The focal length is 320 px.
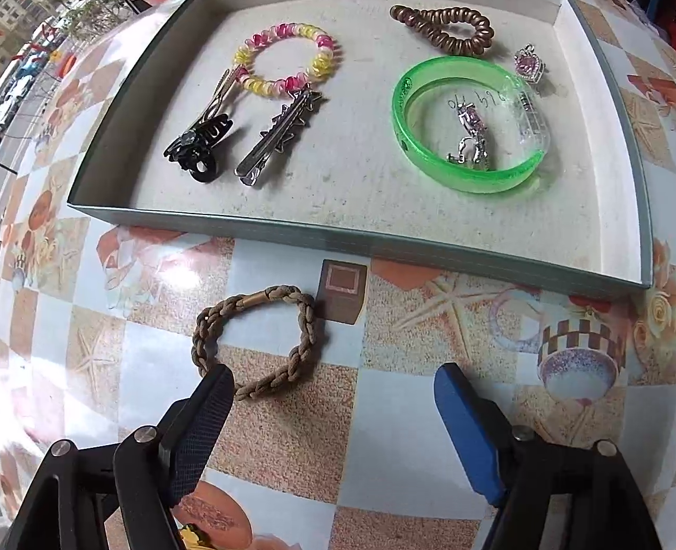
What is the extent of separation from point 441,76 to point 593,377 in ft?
0.528

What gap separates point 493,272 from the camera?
0.361ft

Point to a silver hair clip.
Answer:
(278, 139)

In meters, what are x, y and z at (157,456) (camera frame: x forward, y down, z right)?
(0.064, 0.047, -0.047)

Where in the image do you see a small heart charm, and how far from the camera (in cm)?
(530, 64), 12.2 cm

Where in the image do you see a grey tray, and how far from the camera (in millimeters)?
(394, 247), 106 millimeters

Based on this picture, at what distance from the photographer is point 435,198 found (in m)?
0.131

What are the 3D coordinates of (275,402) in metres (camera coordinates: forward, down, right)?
(0.129, 0.055, -0.027)

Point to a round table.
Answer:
(288,451)

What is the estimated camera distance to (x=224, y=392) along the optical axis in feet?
0.344

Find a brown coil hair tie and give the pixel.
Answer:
(446,30)

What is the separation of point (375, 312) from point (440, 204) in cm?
5.3

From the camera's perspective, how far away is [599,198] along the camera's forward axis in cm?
11.6

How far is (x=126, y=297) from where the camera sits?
157 millimetres

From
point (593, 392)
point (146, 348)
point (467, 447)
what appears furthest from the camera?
point (146, 348)

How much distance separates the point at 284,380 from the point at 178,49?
25.1 cm

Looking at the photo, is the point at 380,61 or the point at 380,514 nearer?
the point at 380,514

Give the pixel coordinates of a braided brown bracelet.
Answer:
(257, 341)

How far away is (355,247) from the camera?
0.119m

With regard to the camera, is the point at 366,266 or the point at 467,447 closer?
the point at 467,447

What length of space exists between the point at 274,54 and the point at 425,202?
13.9cm

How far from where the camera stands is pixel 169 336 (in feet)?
0.478

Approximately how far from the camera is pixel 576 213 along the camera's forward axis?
0.118 meters
